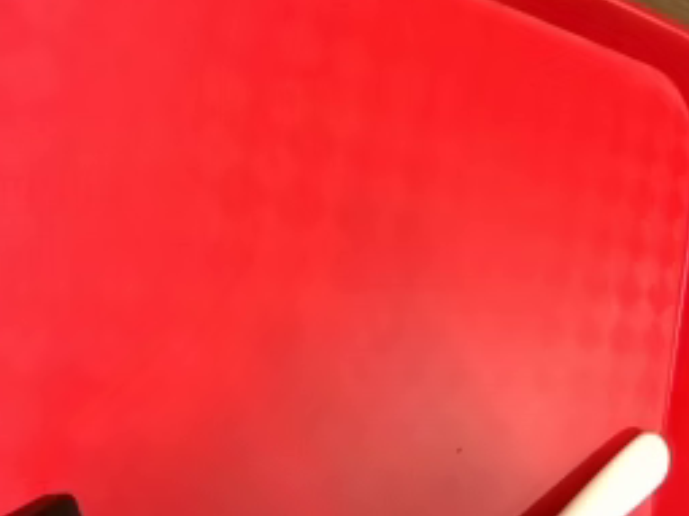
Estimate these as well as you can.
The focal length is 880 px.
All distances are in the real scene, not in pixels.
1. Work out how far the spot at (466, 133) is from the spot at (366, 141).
36 mm
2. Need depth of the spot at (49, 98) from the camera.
223 mm
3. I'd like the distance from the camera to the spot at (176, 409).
239 mm
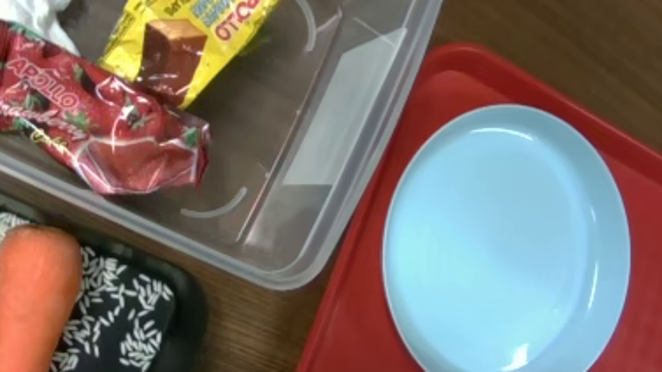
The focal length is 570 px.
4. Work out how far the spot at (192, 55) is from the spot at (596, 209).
291 mm
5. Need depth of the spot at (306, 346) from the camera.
318 mm
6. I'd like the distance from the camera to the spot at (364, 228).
341 mm
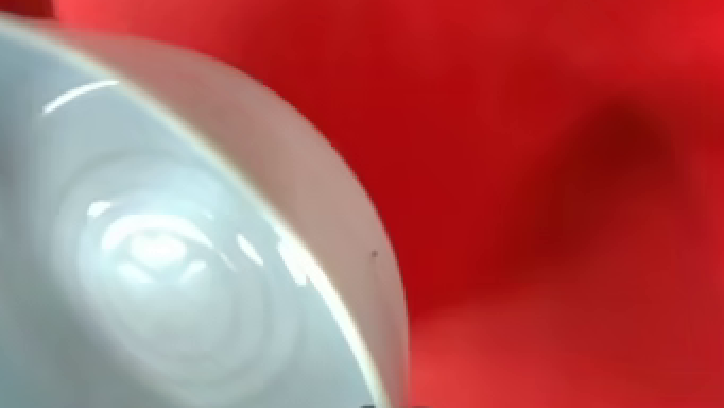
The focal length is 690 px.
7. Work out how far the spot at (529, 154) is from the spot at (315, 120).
52 mm
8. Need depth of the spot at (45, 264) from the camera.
140 mm
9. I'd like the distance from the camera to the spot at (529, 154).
151 mm
